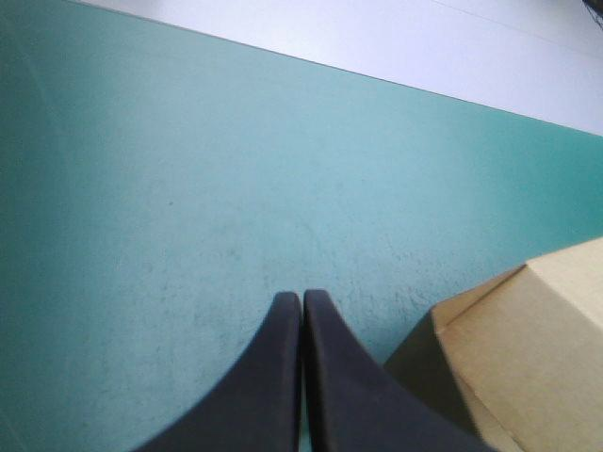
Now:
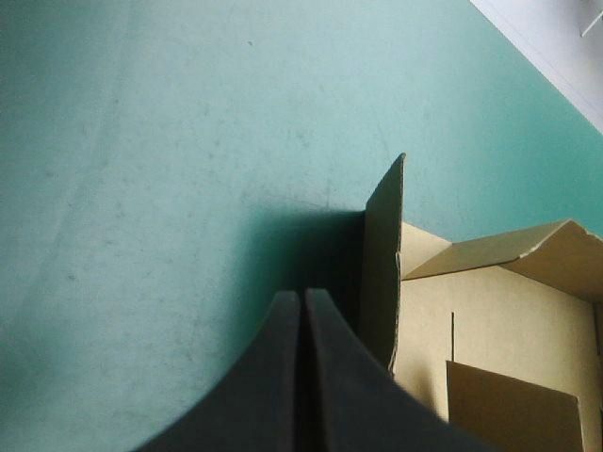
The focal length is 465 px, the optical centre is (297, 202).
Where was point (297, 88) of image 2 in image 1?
[219, 217]
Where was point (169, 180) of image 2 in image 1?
[135, 331]
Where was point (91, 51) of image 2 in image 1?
[57, 265]
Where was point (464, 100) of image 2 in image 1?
[373, 157]
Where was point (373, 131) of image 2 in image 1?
[294, 221]
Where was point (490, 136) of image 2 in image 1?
[406, 175]
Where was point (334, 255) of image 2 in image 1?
hidden
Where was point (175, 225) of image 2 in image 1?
[149, 362]
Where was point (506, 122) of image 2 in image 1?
[420, 157]
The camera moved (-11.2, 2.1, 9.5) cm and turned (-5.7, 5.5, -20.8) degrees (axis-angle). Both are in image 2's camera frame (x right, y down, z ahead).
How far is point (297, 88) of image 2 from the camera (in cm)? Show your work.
Same point in image 1: (219, 217)
Lens distortion: small
Corrected for the turn = (219, 217) rotated by (5.7, -5.5, 20.8) degrees = (181, 134)
Shift in x = 181 - 297 = -116 px
Pixels from centre = 181 - 297 = -116 px
Depth = (focal length * move right - pixels from centre * move ahead) / shift = (465 * (-11.2) - (-116) * 9.5) / (-116) = (-5208 - (-1102)) / (-116) = -4106 / (-116) = 35.4 cm
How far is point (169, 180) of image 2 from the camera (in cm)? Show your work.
Same point in image 1: (135, 331)
Lens distortion: small
Corrected for the turn = (135, 331) rotated by (5.7, -5.5, 20.8) degrees = (59, 213)
Shift in x = 59 - 169 = -110 px
Pixels from centre = 59 - 297 = -238 px
Depth = (focal length * move right - pixels from centre * move ahead) / shift = (465 * (-11.2) - (-238) * 9.5) / (-110) = (-5208 - (-2261)) / (-110) = -2947 / (-110) = 26.8 cm
